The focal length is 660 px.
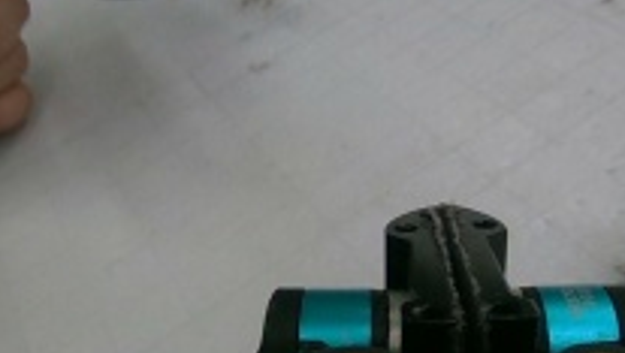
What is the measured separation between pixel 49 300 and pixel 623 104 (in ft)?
0.638

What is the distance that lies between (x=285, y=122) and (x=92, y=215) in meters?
0.077

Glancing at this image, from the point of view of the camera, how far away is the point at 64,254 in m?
0.232

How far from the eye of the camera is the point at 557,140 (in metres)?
0.200

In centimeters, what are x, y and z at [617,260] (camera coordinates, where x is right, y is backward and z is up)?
(8.0, -16.3, -2.2)

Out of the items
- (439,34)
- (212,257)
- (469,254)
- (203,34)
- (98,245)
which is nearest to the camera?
(469,254)

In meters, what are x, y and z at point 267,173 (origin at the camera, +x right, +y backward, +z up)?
(-0.015, -0.230, 0.001)

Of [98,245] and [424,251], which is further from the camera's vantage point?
[98,245]

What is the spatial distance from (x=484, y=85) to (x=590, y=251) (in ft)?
0.265

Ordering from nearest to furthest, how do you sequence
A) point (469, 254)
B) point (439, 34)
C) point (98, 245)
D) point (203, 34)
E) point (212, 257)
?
1. point (469, 254)
2. point (212, 257)
3. point (98, 245)
4. point (439, 34)
5. point (203, 34)

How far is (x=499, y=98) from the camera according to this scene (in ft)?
0.728

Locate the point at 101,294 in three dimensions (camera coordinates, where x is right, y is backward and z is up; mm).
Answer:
(-67, -213, -38)

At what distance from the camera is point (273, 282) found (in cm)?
19.4

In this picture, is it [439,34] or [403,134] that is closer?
[403,134]

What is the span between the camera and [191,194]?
23.4 cm

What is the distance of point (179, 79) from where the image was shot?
0.955 ft

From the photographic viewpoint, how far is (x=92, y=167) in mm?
264

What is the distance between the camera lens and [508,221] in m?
0.183

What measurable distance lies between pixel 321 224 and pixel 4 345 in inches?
4.17

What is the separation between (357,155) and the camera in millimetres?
223

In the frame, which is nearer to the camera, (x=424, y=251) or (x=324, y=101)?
(x=424, y=251)

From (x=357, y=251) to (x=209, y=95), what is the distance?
0.114m

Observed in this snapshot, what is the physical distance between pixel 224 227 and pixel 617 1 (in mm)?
165
